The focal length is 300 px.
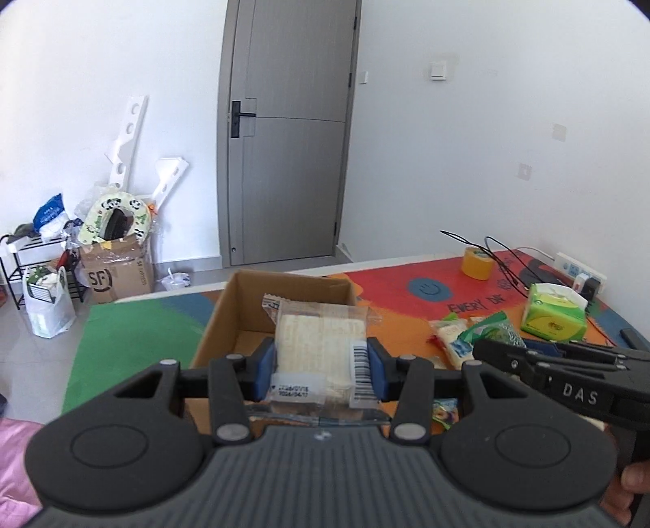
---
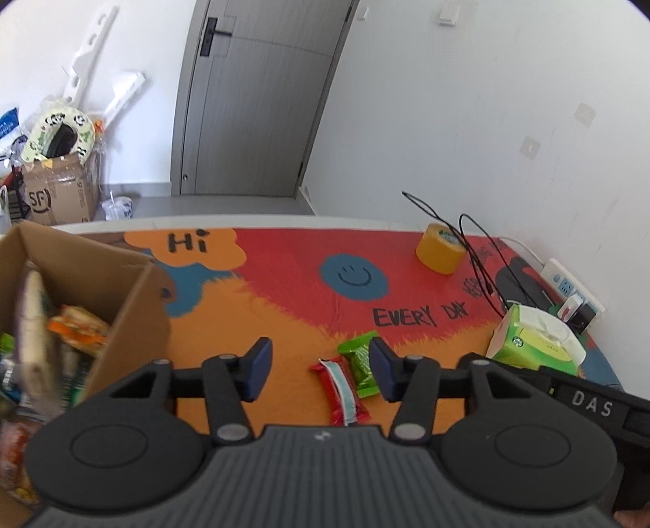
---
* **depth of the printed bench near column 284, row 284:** 353 millimetres
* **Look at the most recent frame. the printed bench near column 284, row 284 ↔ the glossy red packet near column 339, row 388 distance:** 150 millimetres
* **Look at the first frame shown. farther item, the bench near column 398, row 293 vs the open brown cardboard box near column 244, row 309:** The bench
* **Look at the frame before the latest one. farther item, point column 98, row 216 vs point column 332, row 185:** Point column 332, row 185
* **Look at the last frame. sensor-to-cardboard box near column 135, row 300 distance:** 157 millimetres
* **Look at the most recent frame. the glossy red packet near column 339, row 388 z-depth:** 244 millimetres
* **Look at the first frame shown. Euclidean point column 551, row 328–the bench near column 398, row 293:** 313 millimetres
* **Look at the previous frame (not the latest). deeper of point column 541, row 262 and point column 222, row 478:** Point column 541, row 262
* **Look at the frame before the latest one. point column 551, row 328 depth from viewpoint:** 431 millimetres
